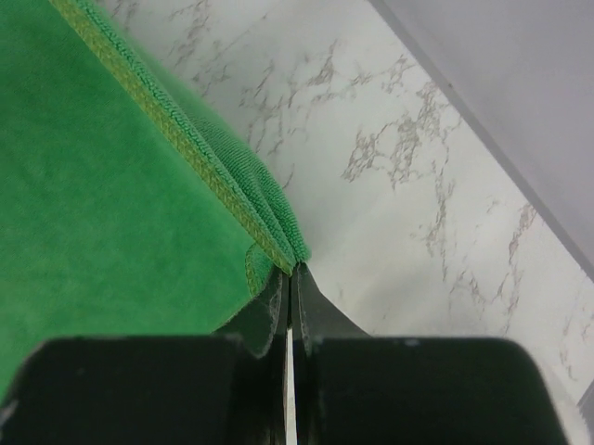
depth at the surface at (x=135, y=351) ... 3 cm
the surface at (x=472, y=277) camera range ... 37 cm
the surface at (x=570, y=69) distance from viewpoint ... 28 cm
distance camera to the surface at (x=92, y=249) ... 27 cm
